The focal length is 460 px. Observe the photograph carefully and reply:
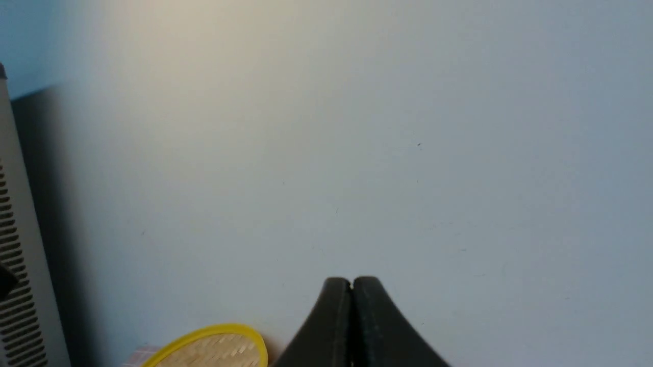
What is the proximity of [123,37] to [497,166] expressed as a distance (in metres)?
0.77

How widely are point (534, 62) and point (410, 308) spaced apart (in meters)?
0.41

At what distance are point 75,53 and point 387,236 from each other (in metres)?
0.81

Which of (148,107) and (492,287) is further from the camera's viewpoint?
(148,107)

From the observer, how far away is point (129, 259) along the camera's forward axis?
1085 mm

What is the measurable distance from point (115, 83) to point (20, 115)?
40.4 cm

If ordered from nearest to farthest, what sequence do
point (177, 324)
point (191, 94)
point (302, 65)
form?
point (302, 65), point (191, 94), point (177, 324)

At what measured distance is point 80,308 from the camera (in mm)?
1236

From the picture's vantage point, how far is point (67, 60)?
1044mm

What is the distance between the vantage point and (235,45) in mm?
802

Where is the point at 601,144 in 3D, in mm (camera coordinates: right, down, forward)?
(321, -58, 565)

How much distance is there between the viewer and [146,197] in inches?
39.79

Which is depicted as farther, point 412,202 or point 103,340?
point 103,340

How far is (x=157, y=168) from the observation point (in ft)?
3.19

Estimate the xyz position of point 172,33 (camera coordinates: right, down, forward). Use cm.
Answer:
(-30.8, -29.7, 87.1)

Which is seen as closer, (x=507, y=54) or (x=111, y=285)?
(x=507, y=54)

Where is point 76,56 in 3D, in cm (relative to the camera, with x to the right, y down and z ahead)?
(-57.4, -29.9, 102.6)

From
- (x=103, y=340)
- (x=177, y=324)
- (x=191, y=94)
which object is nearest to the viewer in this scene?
(x=191, y=94)

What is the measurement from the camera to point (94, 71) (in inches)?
39.52

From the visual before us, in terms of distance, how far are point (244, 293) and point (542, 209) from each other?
0.58 m

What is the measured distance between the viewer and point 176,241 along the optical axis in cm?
99.4

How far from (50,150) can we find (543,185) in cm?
112.4

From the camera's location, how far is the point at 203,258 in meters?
0.96
